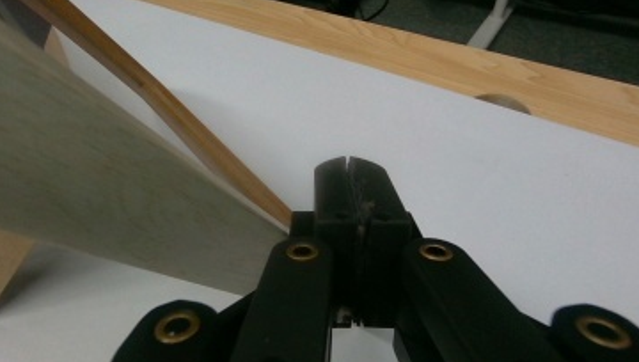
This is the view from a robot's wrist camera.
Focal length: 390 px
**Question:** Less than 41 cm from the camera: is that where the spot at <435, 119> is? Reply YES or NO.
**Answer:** YES

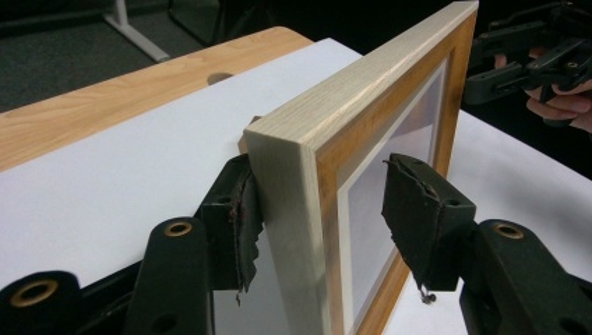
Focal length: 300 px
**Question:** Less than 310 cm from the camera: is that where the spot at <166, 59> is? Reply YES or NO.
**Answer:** YES

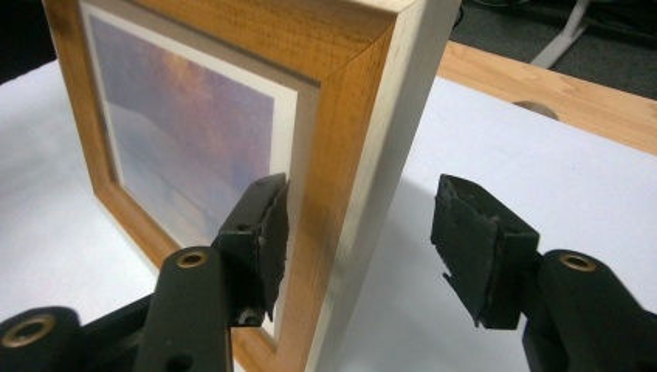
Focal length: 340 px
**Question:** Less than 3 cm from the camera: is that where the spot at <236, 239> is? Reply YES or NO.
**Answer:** NO

